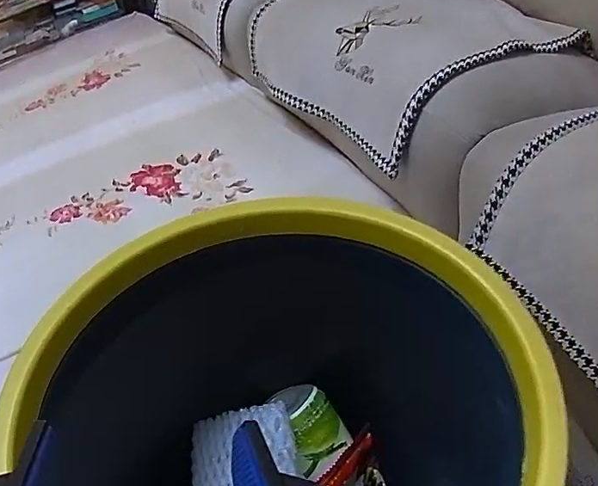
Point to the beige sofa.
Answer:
(578, 89)

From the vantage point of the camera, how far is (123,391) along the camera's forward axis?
261 mm

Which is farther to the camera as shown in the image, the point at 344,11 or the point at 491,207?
the point at 344,11

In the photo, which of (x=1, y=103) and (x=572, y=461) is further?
(x=1, y=103)

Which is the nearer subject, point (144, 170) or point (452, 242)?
point (452, 242)

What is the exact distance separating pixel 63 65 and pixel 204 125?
2.855 feet

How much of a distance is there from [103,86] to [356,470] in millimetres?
1560

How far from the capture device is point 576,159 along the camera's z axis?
63.9cm

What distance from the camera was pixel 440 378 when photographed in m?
0.267

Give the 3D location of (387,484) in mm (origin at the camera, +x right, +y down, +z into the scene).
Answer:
(64, 148, 311)

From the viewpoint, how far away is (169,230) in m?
0.265

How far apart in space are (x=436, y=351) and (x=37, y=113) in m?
1.598

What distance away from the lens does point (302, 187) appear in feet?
3.528

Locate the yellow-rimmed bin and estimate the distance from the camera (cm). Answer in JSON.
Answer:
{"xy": [286, 226], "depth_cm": 27.6}

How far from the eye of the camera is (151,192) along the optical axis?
1108 millimetres

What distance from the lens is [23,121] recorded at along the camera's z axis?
58.29 inches

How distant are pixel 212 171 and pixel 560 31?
0.838m

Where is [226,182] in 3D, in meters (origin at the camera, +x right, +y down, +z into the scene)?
(-0.149, -0.127, 1.110)

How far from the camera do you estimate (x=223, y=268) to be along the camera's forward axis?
280 millimetres
